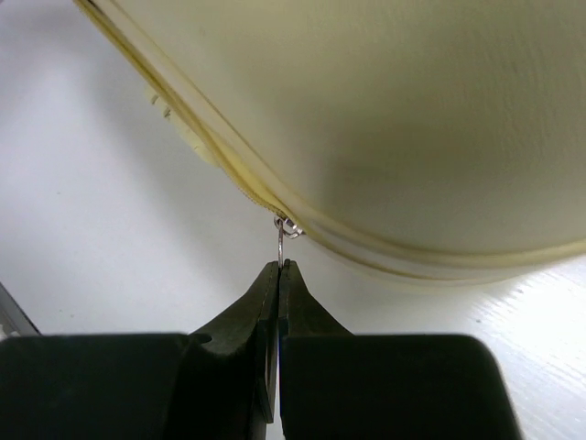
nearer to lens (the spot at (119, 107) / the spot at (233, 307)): spot at (233, 307)
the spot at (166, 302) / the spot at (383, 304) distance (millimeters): 157
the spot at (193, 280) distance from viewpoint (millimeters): 273
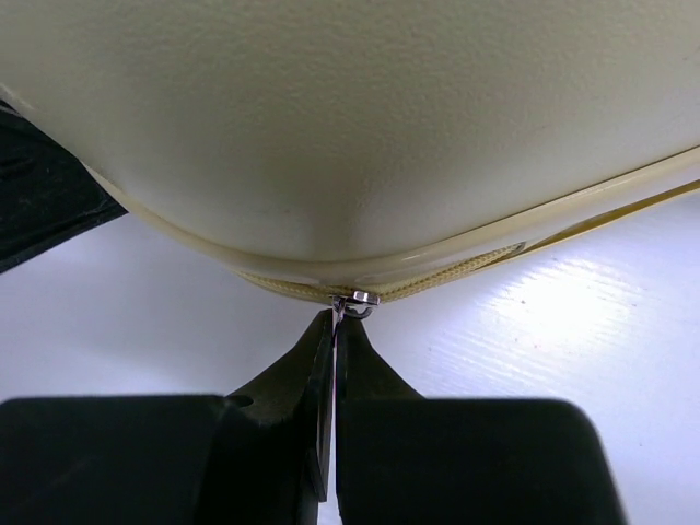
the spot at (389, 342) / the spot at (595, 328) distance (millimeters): 110
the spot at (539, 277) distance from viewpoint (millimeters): 237
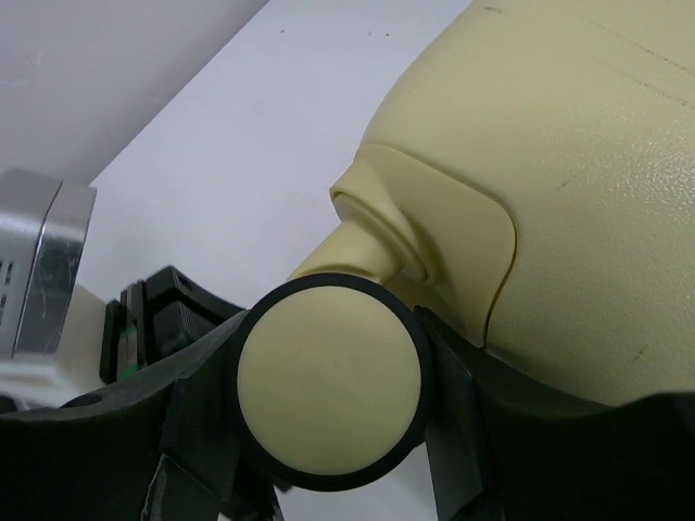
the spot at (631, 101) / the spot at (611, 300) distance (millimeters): 46
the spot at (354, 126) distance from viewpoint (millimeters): 457
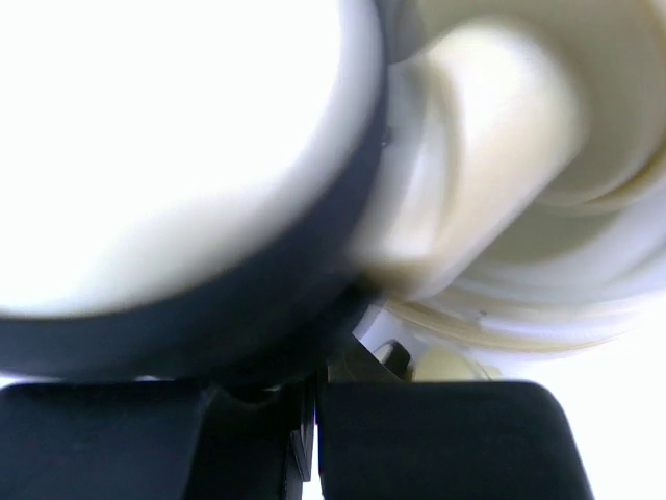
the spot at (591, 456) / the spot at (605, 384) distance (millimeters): 38
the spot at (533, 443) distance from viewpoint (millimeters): 32
